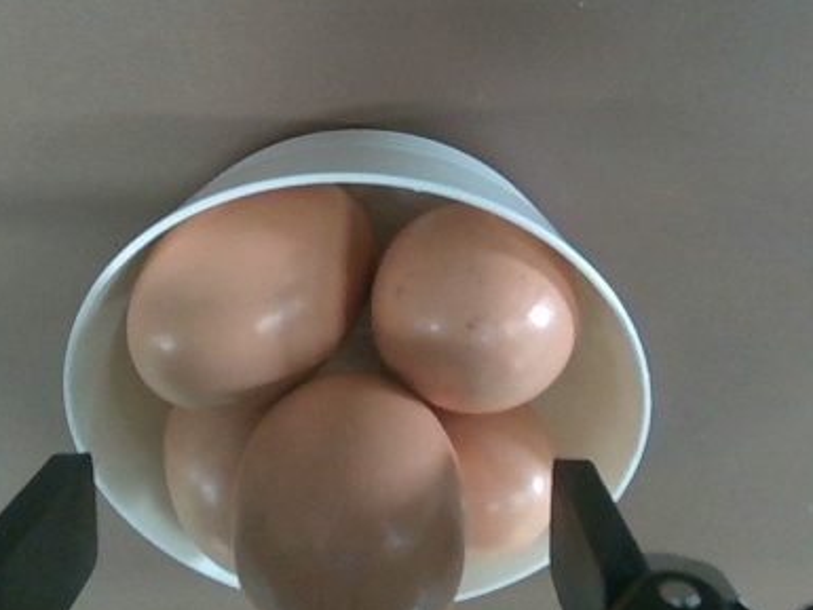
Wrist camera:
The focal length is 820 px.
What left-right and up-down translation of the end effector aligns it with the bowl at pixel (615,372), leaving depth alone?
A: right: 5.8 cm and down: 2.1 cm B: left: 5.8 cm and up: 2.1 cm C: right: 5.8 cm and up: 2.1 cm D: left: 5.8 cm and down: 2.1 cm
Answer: C
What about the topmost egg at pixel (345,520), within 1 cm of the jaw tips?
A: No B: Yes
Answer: A
